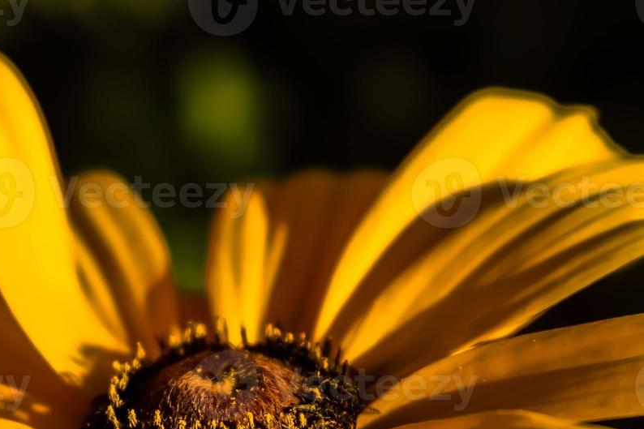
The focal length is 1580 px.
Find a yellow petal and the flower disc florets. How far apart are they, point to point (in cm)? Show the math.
Yellow petal: pixel (454, 174), depth ≈ 11.4 cm
Flower disc florets: pixel (229, 409), depth ≈ 10.7 cm
Gap in the image plane ≈ 2.3 cm
Depth gap = 11.4 - 10.7 = 0.7 cm
Total distance = √(gap in the image plane² + depth gap²) = √(2.3² + 0.7²) = 2.4 cm
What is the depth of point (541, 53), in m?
0.145
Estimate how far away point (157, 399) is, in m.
0.109
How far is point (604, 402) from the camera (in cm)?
9.8
